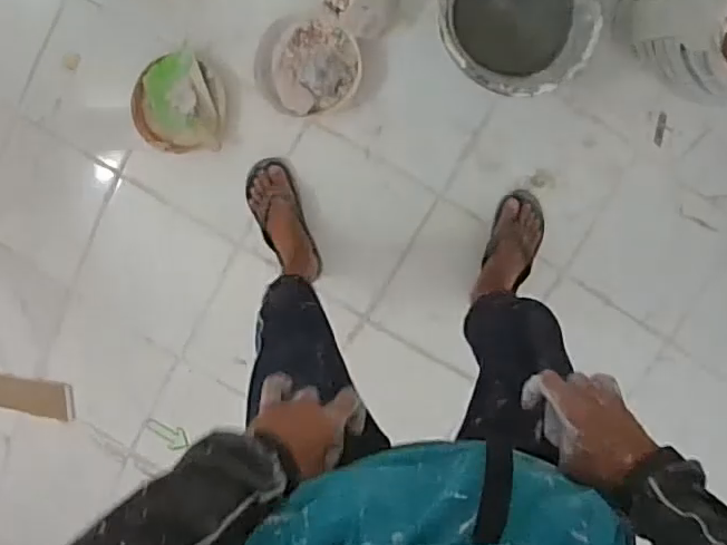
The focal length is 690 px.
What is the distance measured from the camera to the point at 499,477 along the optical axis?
502mm

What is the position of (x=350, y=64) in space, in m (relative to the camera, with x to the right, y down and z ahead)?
(-0.021, -0.392, 1.261)

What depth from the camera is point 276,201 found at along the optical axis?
1323 millimetres

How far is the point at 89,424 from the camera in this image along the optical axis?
1.510 m

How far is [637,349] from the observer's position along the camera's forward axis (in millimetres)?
1382

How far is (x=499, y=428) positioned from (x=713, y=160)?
1028 millimetres

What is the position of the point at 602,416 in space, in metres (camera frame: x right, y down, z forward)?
(0.208, 0.124, 0.565)

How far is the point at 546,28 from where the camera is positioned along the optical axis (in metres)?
1.202

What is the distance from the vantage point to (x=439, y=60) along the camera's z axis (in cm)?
126.2

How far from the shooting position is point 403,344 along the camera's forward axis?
1.416 m

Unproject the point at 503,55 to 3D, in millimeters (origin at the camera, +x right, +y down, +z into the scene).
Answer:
(243, -369, 1123)

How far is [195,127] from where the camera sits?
1.307 m

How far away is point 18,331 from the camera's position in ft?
4.814
